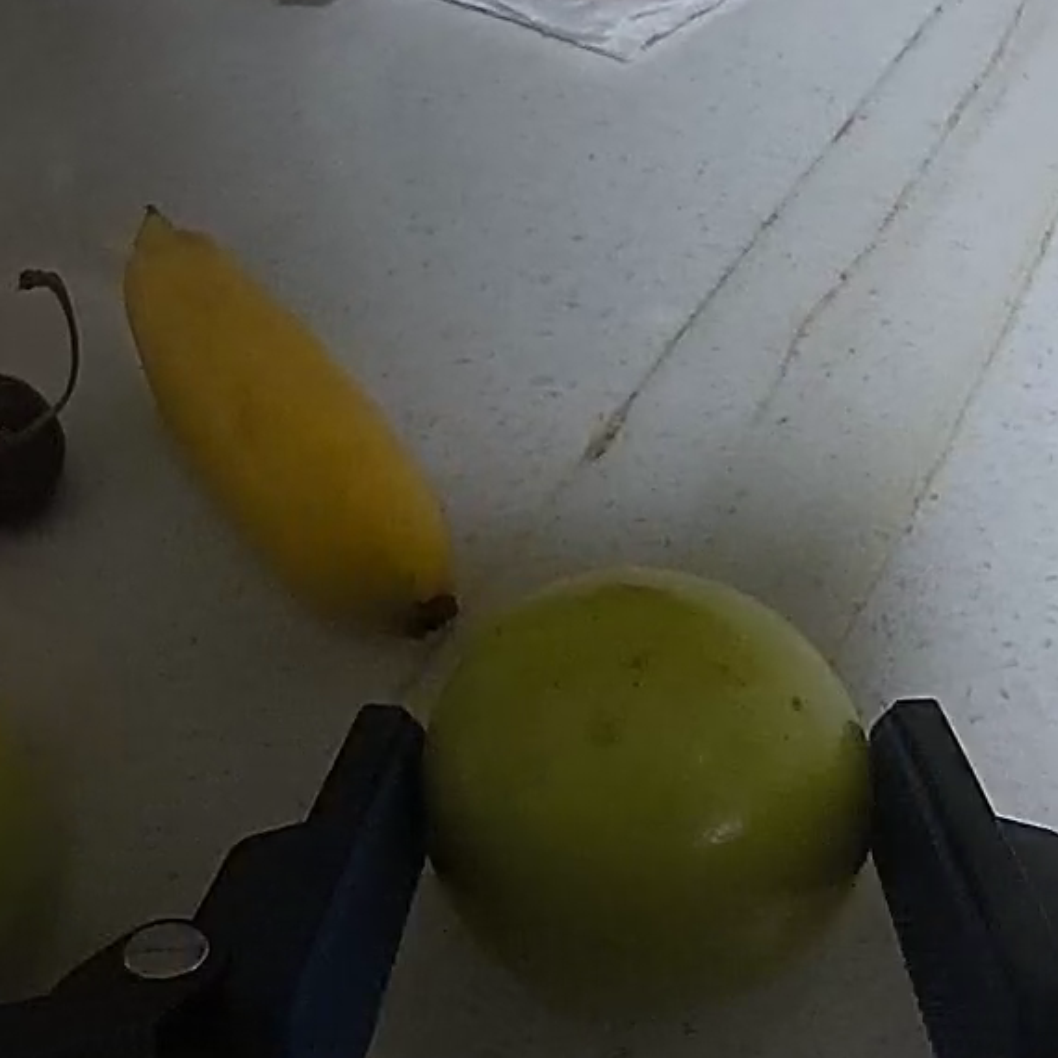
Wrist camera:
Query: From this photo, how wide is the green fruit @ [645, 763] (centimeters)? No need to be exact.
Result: 4
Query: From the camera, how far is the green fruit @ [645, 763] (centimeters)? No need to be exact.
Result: 10
